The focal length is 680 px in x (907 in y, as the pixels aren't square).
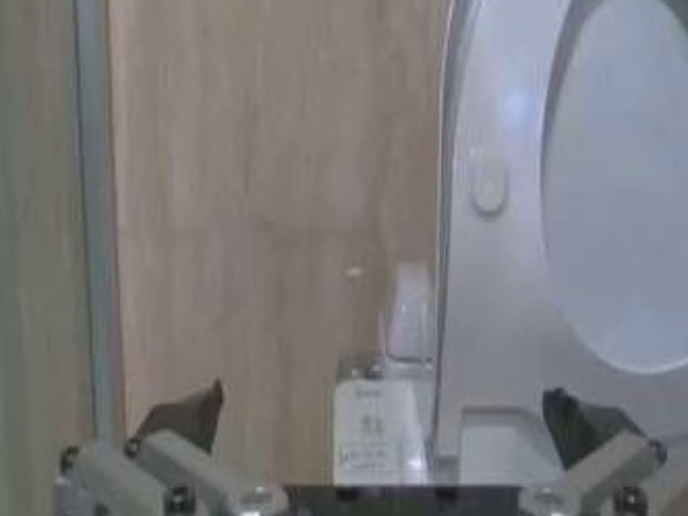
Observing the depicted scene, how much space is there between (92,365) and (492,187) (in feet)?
2.044

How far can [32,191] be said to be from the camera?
0.799 m

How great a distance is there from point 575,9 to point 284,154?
0.437m

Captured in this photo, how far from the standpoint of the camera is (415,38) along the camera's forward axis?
89.7cm

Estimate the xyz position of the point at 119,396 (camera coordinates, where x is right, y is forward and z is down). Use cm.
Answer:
(-32.3, 98.2, 14.8)

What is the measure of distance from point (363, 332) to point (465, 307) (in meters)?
0.392

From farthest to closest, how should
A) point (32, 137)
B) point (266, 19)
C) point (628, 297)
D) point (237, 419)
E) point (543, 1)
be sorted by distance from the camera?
point (237, 419)
point (266, 19)
point (32, 137)
point (628, 297)
point (543, 1)

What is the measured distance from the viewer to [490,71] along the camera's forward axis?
1.926ft

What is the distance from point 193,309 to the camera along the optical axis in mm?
964

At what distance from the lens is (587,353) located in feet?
1.946

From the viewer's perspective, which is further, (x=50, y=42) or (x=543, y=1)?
(x=50, y=42)

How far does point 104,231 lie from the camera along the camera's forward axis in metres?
0.924

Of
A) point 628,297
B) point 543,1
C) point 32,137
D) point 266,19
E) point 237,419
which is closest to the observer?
point 543,1

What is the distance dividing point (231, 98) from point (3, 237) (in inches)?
12.34

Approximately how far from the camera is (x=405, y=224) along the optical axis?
94.8cm

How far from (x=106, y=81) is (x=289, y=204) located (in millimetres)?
273

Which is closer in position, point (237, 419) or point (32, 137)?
point (32, 137)

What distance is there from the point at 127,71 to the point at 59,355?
0.294 meters

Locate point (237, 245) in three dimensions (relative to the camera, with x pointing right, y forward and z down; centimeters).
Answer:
(-15.0, 94.8, -1.5)

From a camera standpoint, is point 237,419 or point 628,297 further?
point 237,419

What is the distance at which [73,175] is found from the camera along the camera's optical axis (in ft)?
2.877

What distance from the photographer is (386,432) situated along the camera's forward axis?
2.260 feet

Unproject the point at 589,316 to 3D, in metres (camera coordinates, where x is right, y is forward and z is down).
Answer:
(0.241, 0.657, 0.042)
